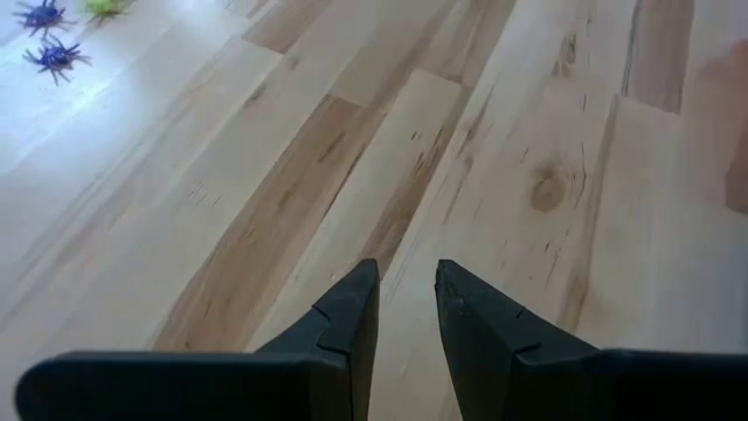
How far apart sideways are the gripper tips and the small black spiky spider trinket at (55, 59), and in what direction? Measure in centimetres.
23.3 cm left.
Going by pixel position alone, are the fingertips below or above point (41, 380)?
Above.
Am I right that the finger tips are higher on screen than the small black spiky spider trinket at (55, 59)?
No.
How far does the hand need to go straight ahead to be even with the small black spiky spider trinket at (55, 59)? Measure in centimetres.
Approximately 18.3 cm.
